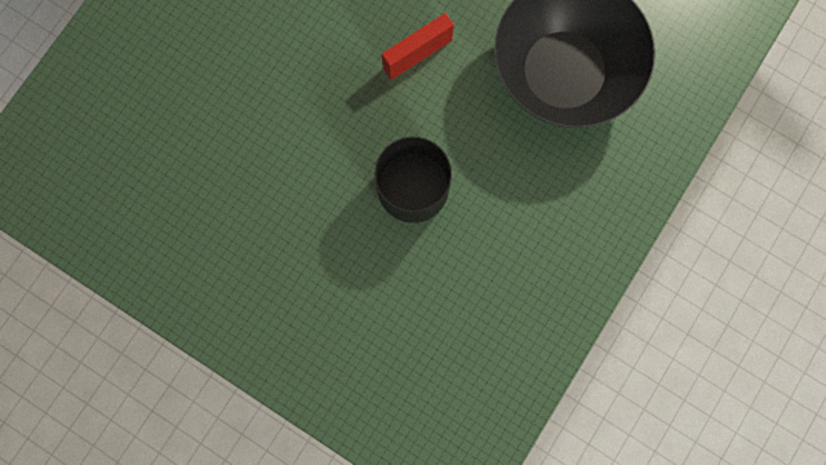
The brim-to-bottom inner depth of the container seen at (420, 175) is 62 millimetres.
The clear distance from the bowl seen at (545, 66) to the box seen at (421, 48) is 51 millimetres.
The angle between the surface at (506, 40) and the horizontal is 58 degrees.
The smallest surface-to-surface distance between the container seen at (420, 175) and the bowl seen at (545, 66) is 93 millimetres.
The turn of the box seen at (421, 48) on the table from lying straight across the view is 34 degrees.
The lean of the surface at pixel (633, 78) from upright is 33 degrees.
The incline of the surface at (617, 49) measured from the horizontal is 49 degrees.
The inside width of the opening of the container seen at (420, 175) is 77 millimetres.
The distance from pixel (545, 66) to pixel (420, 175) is 189 millimetres.
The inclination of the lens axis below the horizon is 80 degrees.
